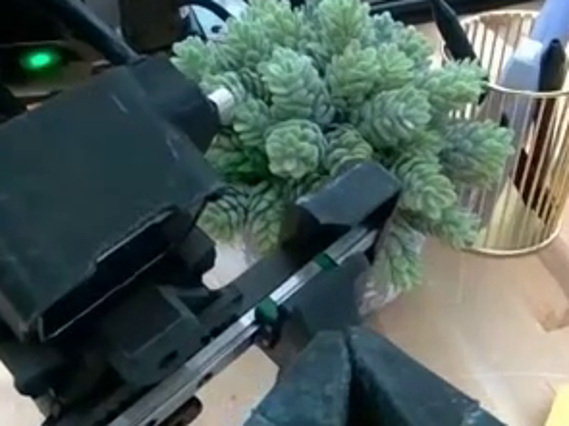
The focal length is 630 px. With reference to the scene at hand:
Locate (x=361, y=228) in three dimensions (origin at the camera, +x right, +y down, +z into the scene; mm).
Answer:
(23, 5, 186)

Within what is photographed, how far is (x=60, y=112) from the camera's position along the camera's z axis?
4.88 inches

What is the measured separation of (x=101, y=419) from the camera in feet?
0.49

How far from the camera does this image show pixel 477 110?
0.964ft

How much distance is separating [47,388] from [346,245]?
90 mm

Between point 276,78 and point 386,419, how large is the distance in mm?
165

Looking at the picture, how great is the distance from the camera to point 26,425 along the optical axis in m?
0.28

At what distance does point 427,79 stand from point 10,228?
0.607 ft

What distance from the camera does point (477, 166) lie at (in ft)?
0.82

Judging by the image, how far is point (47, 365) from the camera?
0.15 metres

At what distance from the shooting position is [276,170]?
0.21m

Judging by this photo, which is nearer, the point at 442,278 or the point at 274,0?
the point at 274,0

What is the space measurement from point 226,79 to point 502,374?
17.7 cm

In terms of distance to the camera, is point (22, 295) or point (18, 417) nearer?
point (22, 295)

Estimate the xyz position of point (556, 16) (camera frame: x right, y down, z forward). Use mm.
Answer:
(120, -86, 284)

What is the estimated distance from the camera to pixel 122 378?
0.15 m

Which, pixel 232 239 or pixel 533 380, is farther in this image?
pixel 533 380
